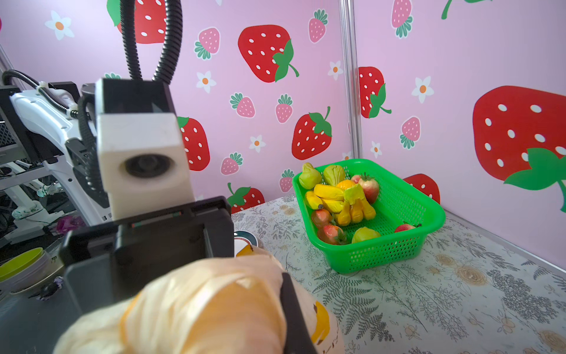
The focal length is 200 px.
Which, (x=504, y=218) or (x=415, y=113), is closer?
(x=504, y=218)

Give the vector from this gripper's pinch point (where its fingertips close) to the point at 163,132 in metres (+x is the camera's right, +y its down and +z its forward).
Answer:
(-0.054, -0.068, 0.000)

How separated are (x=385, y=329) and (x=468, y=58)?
515 mm

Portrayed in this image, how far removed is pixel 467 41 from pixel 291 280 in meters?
0.575

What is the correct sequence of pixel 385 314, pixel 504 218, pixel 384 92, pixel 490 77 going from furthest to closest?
pixel 384 92 → pixel 504 218 → pixel 490 77 → pixel 385 314

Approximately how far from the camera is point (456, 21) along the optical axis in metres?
0.412

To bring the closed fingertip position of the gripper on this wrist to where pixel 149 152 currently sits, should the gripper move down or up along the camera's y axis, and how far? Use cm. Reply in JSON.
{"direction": "up", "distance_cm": 5.9}

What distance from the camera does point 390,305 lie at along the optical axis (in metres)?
0.343

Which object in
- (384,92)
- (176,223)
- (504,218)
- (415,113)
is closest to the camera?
(176,223)

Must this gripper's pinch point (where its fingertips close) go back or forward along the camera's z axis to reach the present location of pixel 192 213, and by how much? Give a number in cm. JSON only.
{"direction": "forward", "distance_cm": 4.7}

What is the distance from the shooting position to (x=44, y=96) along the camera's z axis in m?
0.283

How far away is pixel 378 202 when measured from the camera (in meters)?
0.574

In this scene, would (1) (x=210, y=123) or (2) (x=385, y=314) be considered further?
(1) (x=210, y=123)

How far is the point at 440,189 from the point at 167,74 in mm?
667

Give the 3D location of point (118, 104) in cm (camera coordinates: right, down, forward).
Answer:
(-7.0, -2.7, 8.6)

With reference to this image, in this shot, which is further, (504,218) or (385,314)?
(504,218)

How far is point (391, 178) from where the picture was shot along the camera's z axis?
1.704 ft

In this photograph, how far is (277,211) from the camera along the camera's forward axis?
2.280ft

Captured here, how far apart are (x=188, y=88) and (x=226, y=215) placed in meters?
0.643

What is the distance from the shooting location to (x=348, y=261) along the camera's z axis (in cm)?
38.5

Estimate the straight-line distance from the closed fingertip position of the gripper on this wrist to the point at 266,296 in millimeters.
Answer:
33

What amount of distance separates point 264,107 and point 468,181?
61.7 cm

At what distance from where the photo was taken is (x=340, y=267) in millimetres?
401

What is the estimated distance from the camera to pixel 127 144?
3.50 inches

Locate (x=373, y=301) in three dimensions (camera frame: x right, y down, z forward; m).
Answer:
(0.169, 0.217, 0.355)

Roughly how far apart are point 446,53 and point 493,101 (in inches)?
5.53

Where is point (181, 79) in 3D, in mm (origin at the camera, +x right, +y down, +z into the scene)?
(-320, -282, 645)
